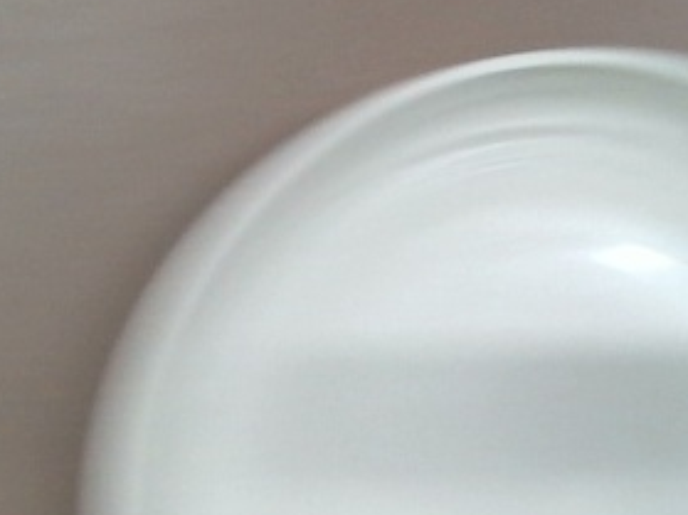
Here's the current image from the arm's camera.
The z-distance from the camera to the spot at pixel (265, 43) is 21.7 cm.
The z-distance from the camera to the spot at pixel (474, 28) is 21.8 cm.
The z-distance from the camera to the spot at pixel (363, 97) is 21.8 cm.
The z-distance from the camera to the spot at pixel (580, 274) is 21.6 cm.
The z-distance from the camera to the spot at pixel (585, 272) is 21.6 cm.
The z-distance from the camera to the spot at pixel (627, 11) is 21.9 cm.
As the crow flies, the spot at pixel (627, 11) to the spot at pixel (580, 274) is 6.1 cm.
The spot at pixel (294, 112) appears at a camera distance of 21.7 cm.
